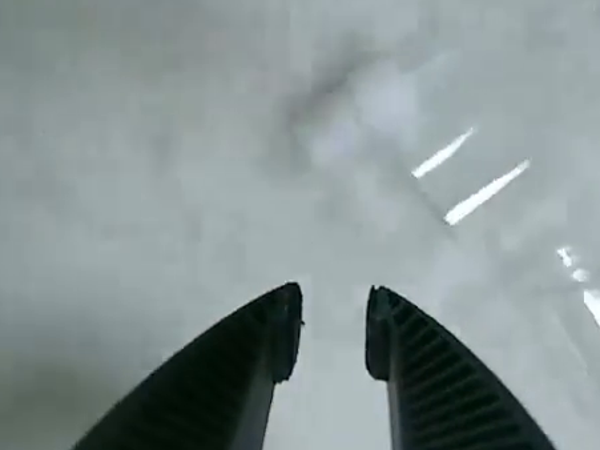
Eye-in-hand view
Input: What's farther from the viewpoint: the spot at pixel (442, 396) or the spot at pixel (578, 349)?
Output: the spot at pixel (578, 349)
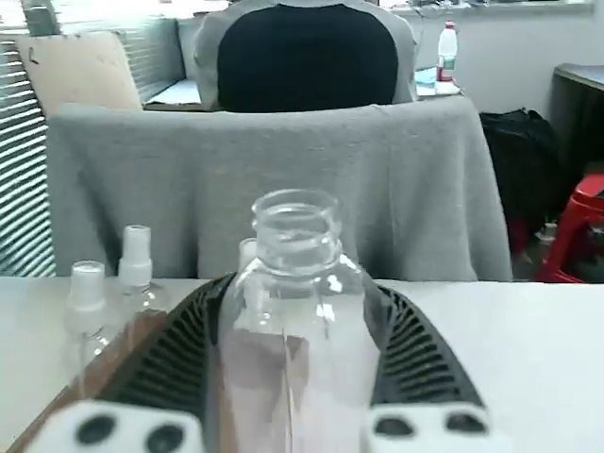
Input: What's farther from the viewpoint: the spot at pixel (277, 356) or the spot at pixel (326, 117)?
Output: the spot at pixel (326, 117)
